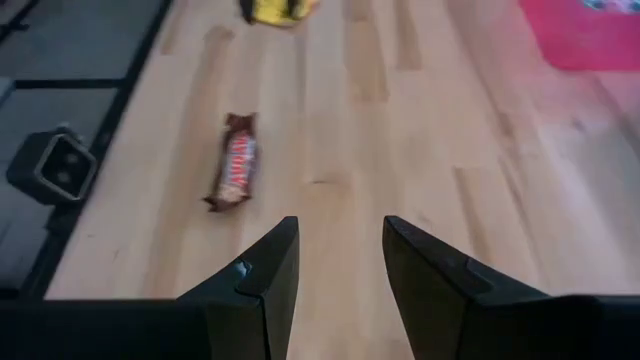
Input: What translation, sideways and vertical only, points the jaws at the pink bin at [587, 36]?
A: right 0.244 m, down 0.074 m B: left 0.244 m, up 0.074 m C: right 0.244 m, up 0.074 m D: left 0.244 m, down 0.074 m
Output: C
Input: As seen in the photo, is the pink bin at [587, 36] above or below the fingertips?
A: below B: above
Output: B
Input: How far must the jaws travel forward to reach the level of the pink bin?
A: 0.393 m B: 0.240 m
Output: B
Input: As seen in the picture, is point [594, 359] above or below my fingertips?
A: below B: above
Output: A
